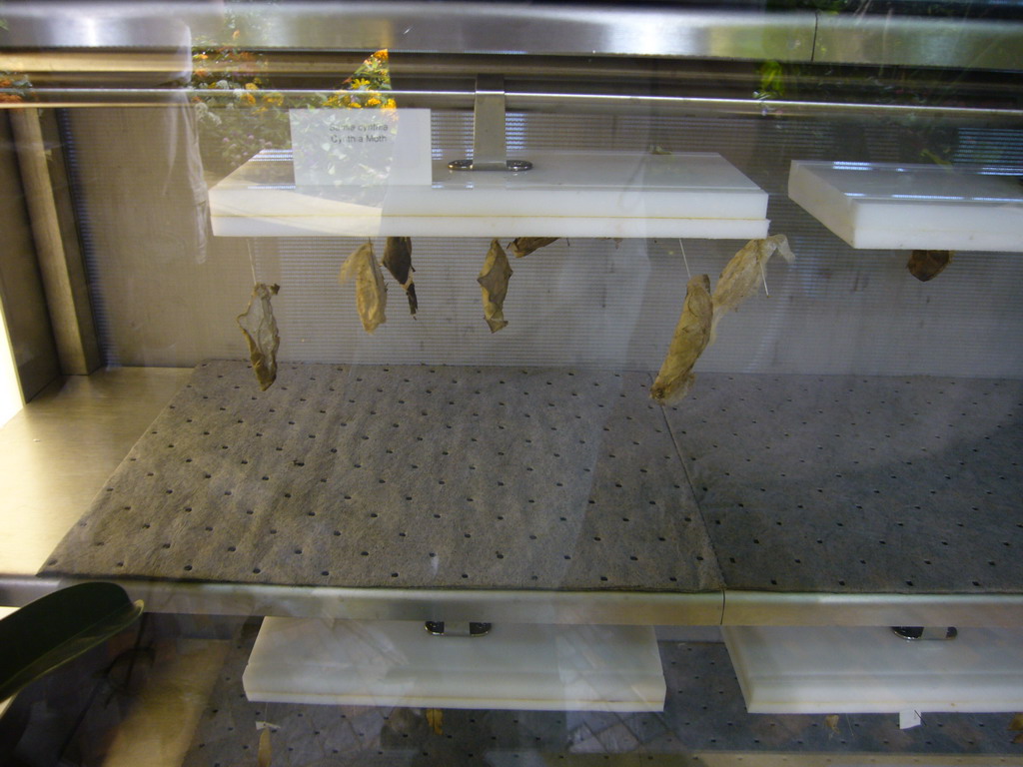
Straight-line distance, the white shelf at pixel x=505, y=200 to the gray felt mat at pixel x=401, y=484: 0.249 metres.
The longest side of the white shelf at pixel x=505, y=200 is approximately 0.296 metres.
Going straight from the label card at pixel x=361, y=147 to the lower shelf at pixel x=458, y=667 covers 0.364 metres.
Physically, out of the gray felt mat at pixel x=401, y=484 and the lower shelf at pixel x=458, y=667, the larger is the gray felt mat.
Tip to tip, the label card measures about 0.069 metres.
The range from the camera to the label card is 0.525 metres.
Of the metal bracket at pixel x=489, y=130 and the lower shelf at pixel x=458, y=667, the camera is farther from the lower shelf.
